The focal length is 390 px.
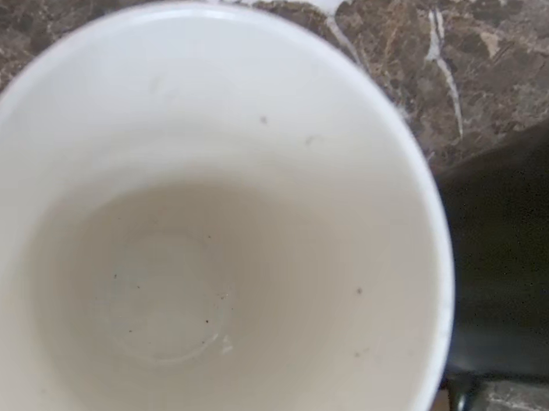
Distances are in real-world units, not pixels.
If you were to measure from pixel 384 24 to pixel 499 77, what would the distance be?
0.075 metres

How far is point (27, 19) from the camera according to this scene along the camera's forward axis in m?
0.168

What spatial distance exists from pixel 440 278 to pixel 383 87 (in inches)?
7.09

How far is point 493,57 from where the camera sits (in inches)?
10.48

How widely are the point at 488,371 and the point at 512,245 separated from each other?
0.050 m

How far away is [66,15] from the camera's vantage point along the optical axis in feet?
0.576

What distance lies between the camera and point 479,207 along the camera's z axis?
0.131 metres

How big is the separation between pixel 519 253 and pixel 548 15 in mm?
233

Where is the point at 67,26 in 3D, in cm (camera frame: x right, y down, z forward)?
(-9.5, -7.6, 17.4)

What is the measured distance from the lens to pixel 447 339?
0.215ft

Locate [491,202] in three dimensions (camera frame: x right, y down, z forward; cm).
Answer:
(6.0, 0.0, 12.8)

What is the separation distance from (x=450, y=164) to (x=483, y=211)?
112 millimetres

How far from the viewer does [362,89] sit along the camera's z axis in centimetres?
7.2

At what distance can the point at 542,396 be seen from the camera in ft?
0.730

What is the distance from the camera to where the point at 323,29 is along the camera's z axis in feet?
0.745

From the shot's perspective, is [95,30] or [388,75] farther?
[388,75]

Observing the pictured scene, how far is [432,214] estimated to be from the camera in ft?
0.229

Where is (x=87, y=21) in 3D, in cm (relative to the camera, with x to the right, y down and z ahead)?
(-8.7, -7.9, 17.8)

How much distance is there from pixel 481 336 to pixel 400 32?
0.554 feet

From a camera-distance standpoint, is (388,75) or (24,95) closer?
(24,95)
